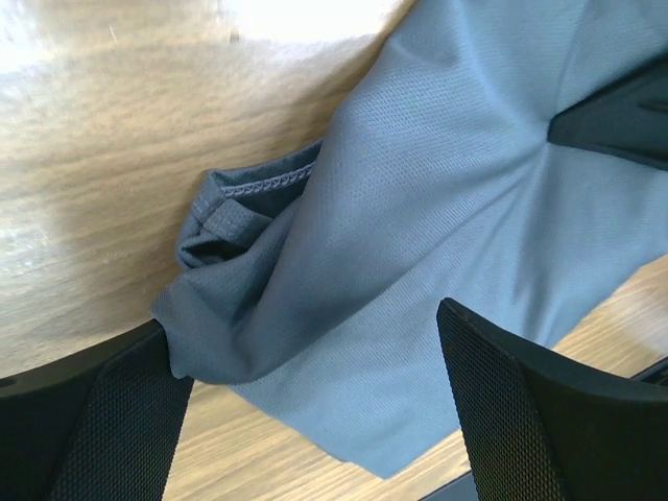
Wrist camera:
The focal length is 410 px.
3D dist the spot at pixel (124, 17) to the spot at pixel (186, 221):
6 centimeters
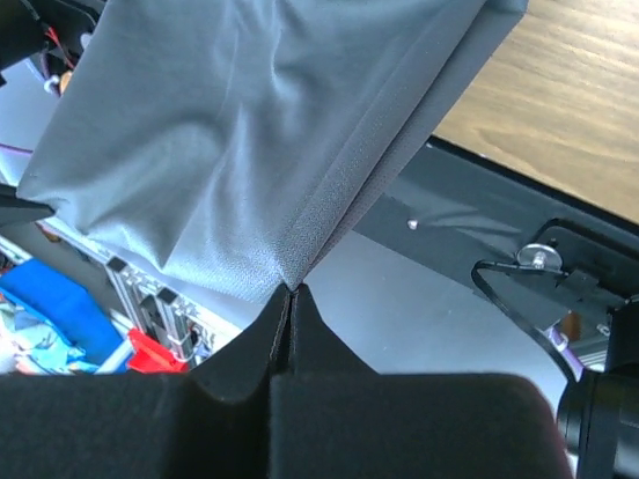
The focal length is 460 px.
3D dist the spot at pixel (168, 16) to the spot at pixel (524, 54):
22 centimeters
